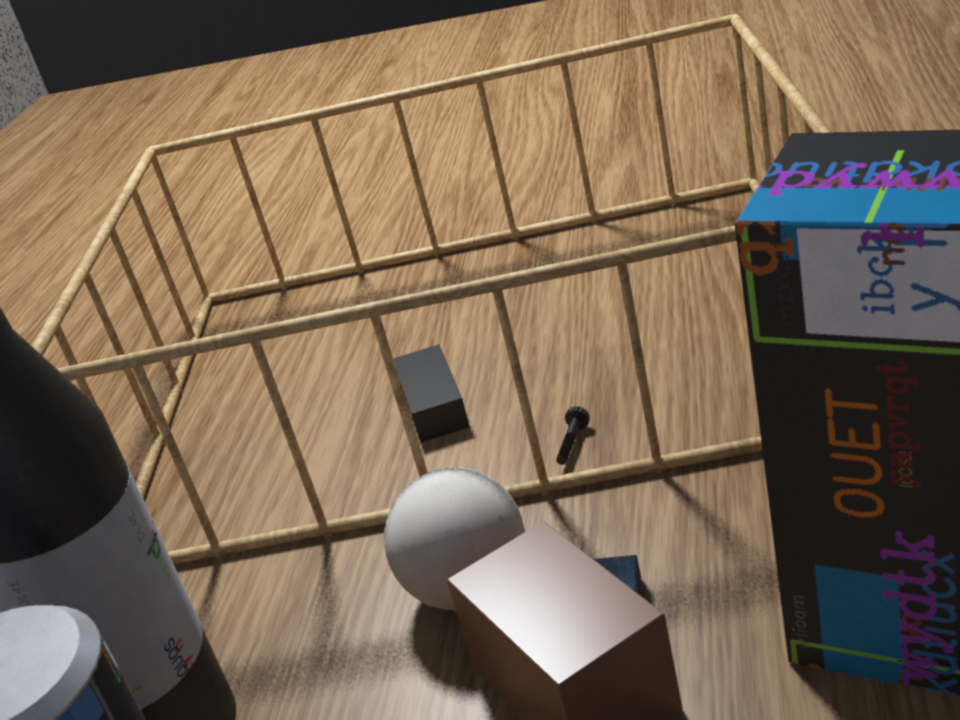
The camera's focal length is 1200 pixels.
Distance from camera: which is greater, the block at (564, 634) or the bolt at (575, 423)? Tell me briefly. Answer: the bolt
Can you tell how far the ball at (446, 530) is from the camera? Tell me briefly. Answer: Roughly 455 millimeters from the viewpoint.
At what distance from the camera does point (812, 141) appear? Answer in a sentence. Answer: It's 371 millimeters away.
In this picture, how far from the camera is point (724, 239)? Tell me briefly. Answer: 475 millimeters from the camera.
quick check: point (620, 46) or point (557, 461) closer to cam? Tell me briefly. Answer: Point (557, 461).
